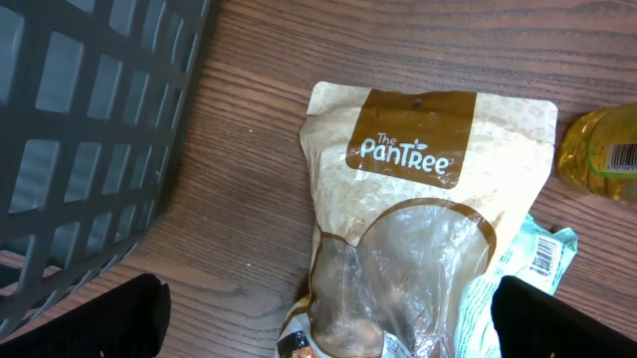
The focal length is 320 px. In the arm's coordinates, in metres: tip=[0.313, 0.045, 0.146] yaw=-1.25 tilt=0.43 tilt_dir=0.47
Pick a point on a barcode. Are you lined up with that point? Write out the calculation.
Barcode: pixel (542, 253)
Where the gripper would land: (329, 228)
Offset right in the picture ≈ 0.143 m
Offset up in the picture ≈ -0.017 m
Picture right, in the arm's axes = (cos(yaw), sin(yaw)) = (cos(-1.25), sin(-1.25)) = (0.315, -0.949)
Picture up, in the arm's axes = (-sin(yaw), cos(yaw)) = (0.949, 0.315)
Move = offset right * picture right + offset up * picture up = 0.143 * (0.315, -0.949) + (-0.017) * (0.949, 0.315) = (0.029, -0.141) m
Target = tip + move = (0.313, 0.045) + (0.029, -0.141) = (0.342, -0.096) m
Distance to move = sqrt(0.029^2 + (-0.141)^2) = 0.144 m
Lined up (within 0.02 m)? 0.144 >= 0.02, so no
